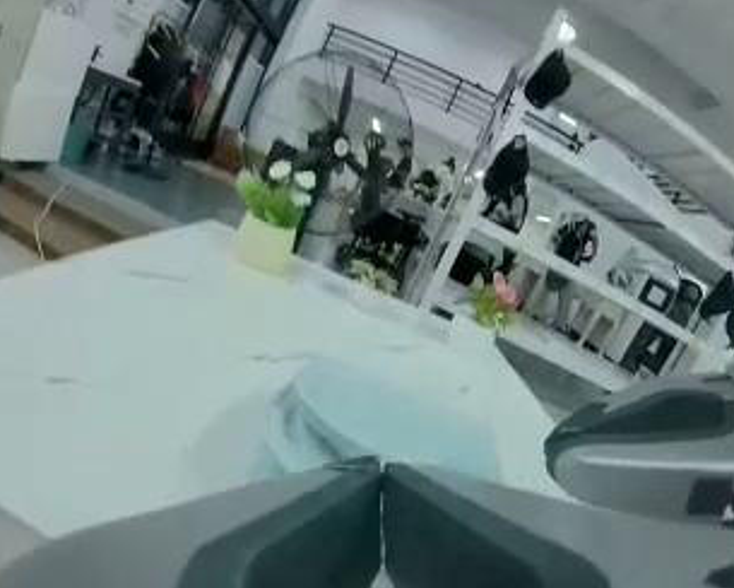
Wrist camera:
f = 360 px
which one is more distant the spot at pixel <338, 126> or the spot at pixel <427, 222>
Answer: the spot at pixel <427, 222>
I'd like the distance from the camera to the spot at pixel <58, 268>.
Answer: 32.6 cm
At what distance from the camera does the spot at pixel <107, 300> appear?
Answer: 32.7 cm
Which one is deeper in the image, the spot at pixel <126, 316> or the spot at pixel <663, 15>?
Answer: the spot at pixel <663, 15>
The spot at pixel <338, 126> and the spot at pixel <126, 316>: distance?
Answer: 134.5 cm
